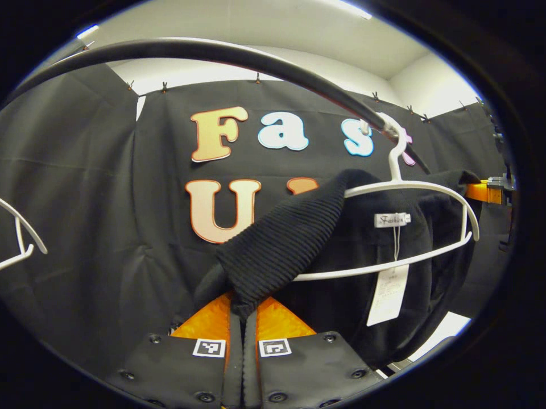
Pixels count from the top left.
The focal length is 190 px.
the black ribbed knit garment at 288,239 to the small white sewn-in label at 391,220 straight line ... 110mm
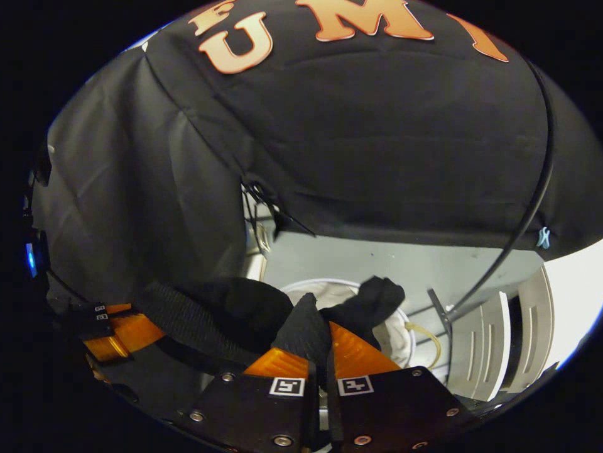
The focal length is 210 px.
the point at 287,107 to the point at 186,191 straight line ... 584mm
